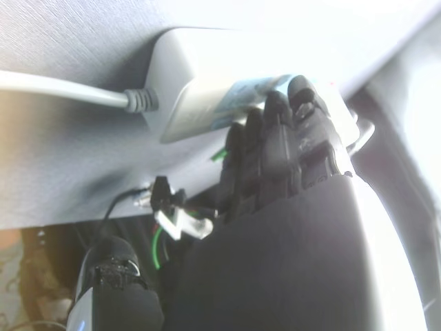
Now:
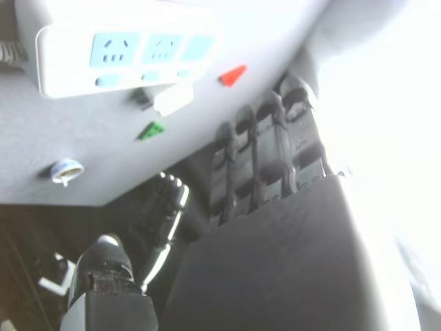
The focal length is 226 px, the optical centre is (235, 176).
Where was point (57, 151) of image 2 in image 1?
[141, 177]
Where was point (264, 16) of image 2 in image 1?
[374, 33]
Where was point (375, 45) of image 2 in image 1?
out of view
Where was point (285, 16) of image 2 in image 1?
[394, 30]
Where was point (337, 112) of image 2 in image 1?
[429, 132]
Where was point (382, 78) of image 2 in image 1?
out of view
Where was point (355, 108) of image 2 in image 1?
out of view
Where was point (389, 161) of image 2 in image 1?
out of view
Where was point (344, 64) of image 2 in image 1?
out of view
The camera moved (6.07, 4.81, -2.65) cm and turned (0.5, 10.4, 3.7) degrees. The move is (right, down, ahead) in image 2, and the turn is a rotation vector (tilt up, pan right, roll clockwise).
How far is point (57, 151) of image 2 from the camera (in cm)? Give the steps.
Match in image 1: (141, 177)
Lens distortion: small
Without the rotation = (141, 177) rotated by (-0.5, -10.4, -3.7) degrees = (89, 187)
Parallax in y = 187 − 151 = 36 px
Pixels from centre = 187 − 176 = 11 px
Depth = (focal length × move down − pixels from centre × move ahead) / parallax = (226 × 4.81 − 11 × (-2.65)) / 36 = (1087.06 − (-29.15)) / 36 = 1116.21 / 36 = 31.0 cm
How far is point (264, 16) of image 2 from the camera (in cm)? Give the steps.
Match in image 1: (374, 33)
Lens distortion: small
Without the rotation = (374, 33) rotated by (-0.5, -10.4, -3.7) degrees = (314, 41)
Parallax in x = 314 − 264 = 50 px
Pixels from centre = 314 − 235 = 79 px
Depth = (focal length × move right − pixels from centre × move ahead) / parallax = (226 × 6.07 − 79 × (-2.65)) / 50 = (1371.82 − (-209.35)) / 50 = 1581.17 / 50 = 31.6 cm
